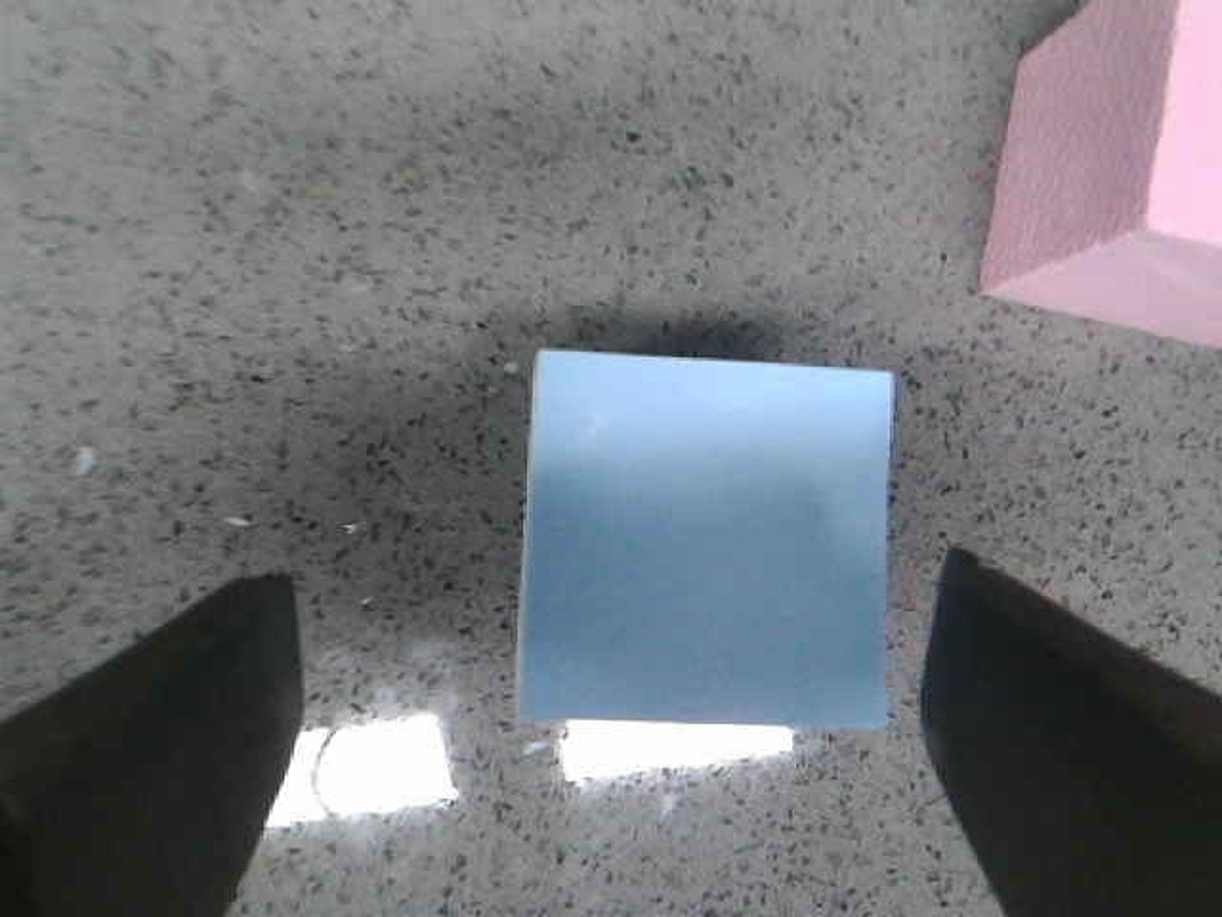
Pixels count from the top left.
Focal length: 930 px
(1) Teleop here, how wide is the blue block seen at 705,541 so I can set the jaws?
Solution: 6.0 centimetres
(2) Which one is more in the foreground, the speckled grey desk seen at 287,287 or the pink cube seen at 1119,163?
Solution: The pink cube
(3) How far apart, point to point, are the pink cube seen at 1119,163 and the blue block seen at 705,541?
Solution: 10.8 centimetres
